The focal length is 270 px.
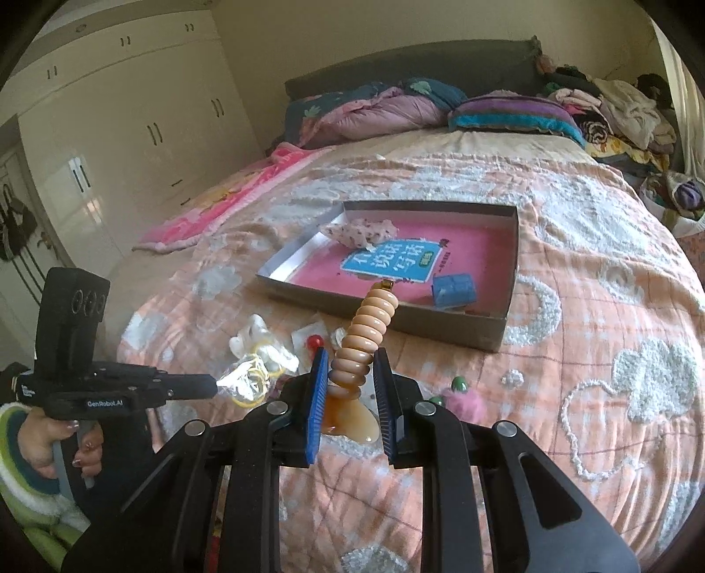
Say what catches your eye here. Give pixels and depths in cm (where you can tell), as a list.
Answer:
- book [391, 264]: 34.2 cm
- headboard [396, 61]: 149.2 cm
- bed [617, 246]
- shallow box [511, 260]
- small box [454, 289]: 24.5 cm

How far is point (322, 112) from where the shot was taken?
1202 mm

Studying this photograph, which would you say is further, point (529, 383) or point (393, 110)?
point (393, 110)

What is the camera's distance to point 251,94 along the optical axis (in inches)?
86.86

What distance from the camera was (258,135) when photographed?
2544 mm

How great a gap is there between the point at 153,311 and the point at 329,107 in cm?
128.8

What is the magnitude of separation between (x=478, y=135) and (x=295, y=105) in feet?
3.476

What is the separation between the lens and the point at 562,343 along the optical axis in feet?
0.612

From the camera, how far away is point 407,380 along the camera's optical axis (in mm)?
96

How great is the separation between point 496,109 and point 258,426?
4.245 feet

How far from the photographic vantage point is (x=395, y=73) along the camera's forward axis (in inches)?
61.07

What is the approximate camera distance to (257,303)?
0.358m

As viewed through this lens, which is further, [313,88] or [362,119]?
[313,88]

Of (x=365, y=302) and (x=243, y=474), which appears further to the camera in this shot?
(x=365, y=302)

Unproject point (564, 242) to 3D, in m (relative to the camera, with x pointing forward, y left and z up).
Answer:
(0.284, -0.296, 0.065)

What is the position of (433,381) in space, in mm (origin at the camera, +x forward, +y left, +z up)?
(213, -71, -79)

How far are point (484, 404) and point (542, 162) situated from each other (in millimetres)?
653

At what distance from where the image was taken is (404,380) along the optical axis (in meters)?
0.096
